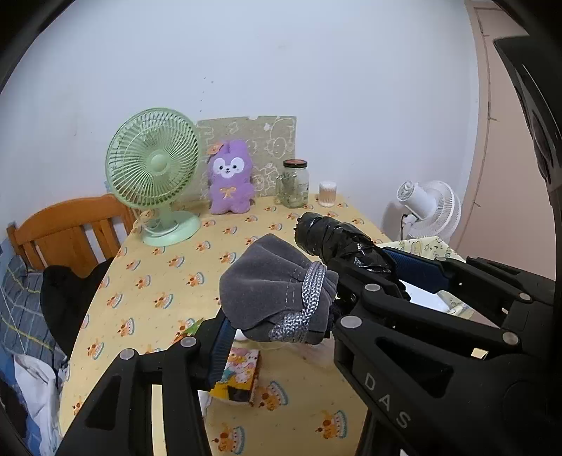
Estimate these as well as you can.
Prompt: Which is closest to the camera between the small printed packet at (239, 375) and the point at (272, 71)?
Response: The small printed packet at (239, 375).

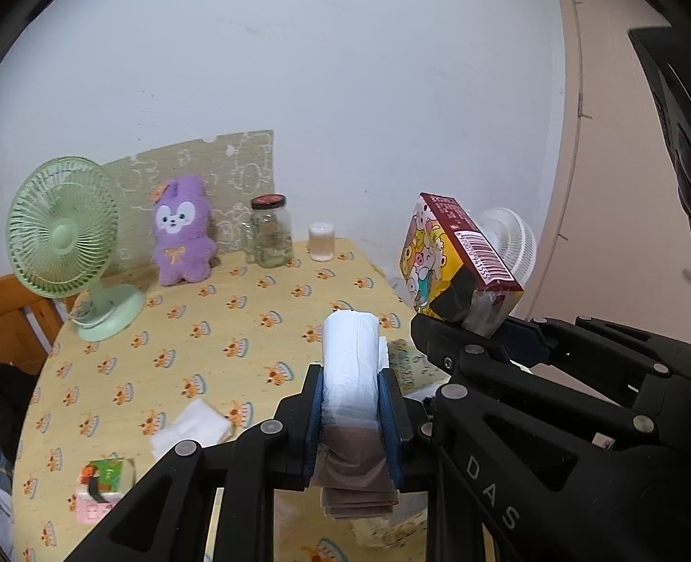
Prompt: Which is closest to the camera between the white bag roll at (350, 360) and the point at (474, 380)?
Response: The point at (474, 380).

